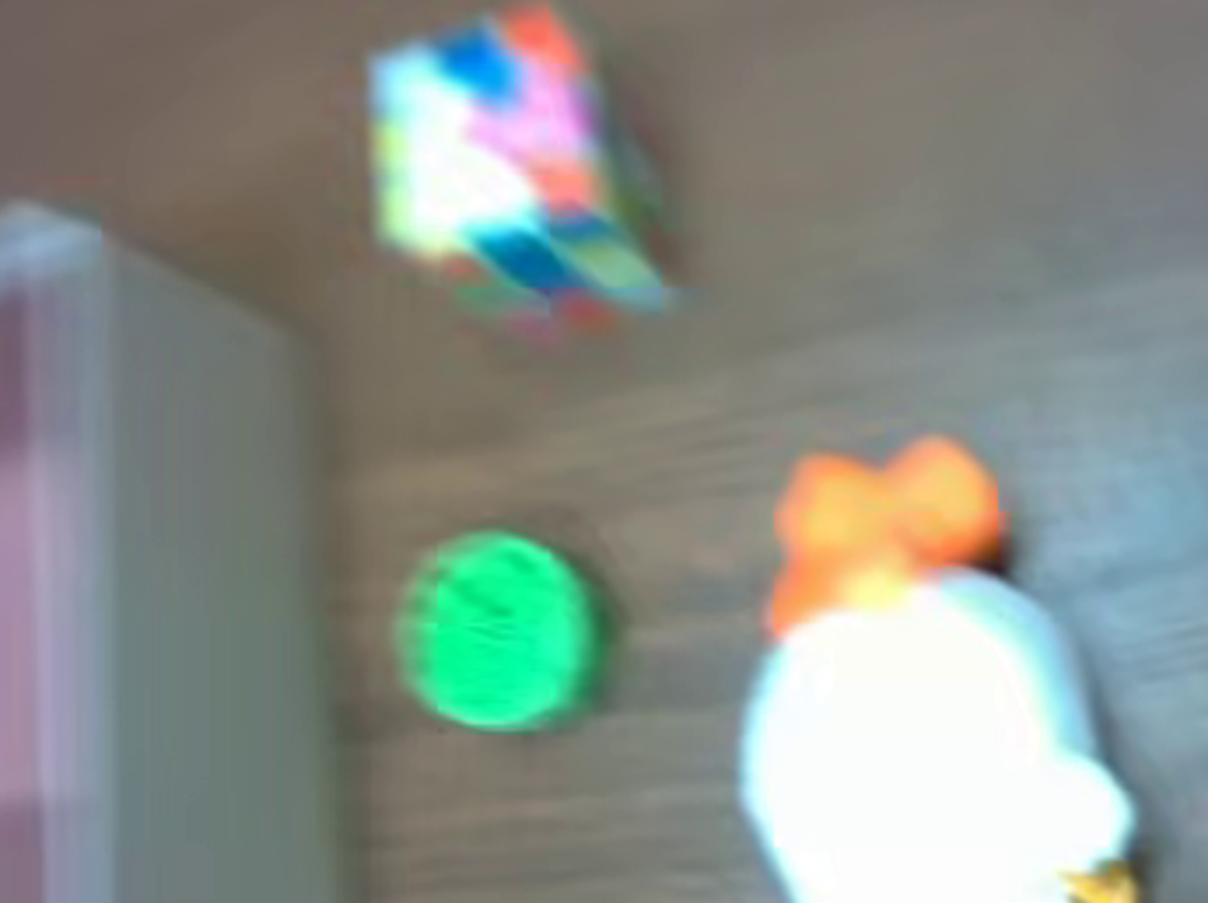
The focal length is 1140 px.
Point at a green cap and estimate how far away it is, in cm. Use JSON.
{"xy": [498, 635], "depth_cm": 30.0}
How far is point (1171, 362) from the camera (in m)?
0.279
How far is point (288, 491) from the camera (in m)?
0.340
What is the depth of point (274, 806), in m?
0.306
